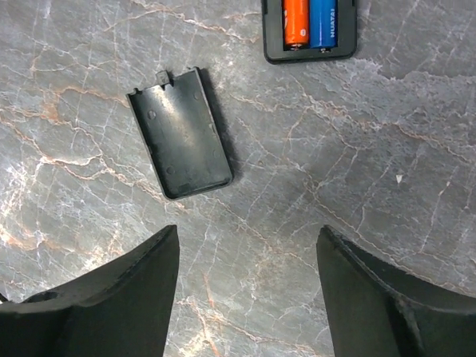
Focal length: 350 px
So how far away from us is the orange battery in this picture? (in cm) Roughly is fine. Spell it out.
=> fourteen centimetres
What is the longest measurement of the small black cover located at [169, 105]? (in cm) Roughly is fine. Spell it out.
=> six centimetres
